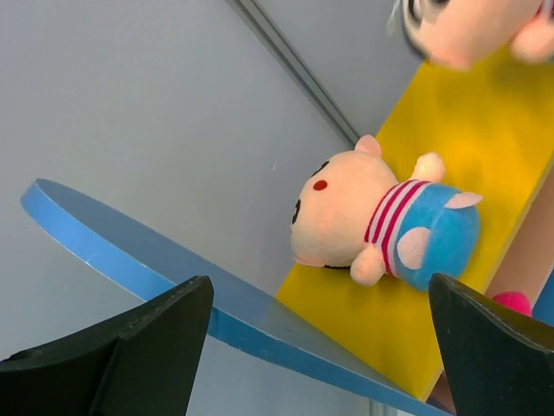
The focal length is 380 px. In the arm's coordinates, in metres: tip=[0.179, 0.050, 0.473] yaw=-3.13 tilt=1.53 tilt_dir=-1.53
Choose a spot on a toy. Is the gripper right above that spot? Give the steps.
Toy: pixel (366, 223)
Going straight down, the gripper lands at: (466, 391)
Gap right in the image ≈ -0.032 m
Gap up in the image ≈ 0.120 m
Image right, in the arm's axes = (cos(yaw), sin(yaw)) = (cos(-3.13), sin(-3.13)) = (-1.000, -0.012)
Image up, in the arm's axes = (-sin(yaw), cos(yaw)) = (0.012, -1.000)
Move = gap right × image right + gap up × image up = -0.032 × (-1.000, -0.012) + 0.120 × (0.012, -1.000) = (0.033, -0.120) m
Target = tip + move = (0.179, 0.050) + (0.033, -0.120) = (0.212, -0.070) m
Length of the move = √(0.033² + (-0.120)²) = 0.124 m
Lined up (within 0.02 m)? 0.124 ≥ 0.02, so no
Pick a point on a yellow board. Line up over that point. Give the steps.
Yellow board: pixel (497, 121)
Going straight down, the gripper lands at: (466, 391)
Gap right in the image ≈ 0.088 m
Gap up in the image ≈ 0.237 m
Image right, in the arm's axes = (cos(yaw), sin(yaw)) = (cos(-3.13), sin(-3.13)) = (-1.000, -0.012)
Image up, in the arm's axes = (-sin(yaw), cos(yaw)) = (0.012, -1.000)
Move = gap right × image right + gap up × image up = 0.088 × (-1.000, -0.012) + 0.237 × (0.012, -1.000) = (-0.085, -0.238) m
Target = tip + move = (0.179, 0.050) + (-0.085, -0.238) = (0.094, -0.188) m
Length of the move = √((-0.085)² + (-0.238)²) = 0.253 m
Lined up already (within 0.02 m)? 0.253 ≥ 0.02, so no
